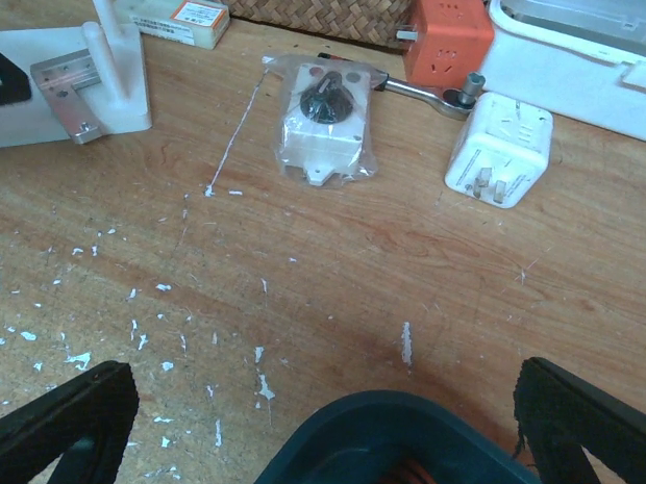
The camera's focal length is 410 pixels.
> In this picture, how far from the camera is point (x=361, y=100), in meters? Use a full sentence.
The camera is separated from point (x=361, y=100) by 0.300 m.
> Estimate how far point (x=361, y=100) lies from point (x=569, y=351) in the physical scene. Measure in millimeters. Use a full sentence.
distance from point (x=569, y=351) to point (x=361, y=100) is roughly 223 mm
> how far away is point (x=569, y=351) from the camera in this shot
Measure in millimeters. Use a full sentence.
In camera coordinates, point (x=569, y=351) has a depth of 261 mm.
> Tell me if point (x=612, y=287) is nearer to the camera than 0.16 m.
no
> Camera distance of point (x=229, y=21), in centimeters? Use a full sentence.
In this image, the depth of point (x=229, y=21) is roughly 39.3 cm.
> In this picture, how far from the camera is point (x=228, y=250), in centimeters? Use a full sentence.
Point (x=228, y=250) lies at roughly 27.1 cm from the camera.
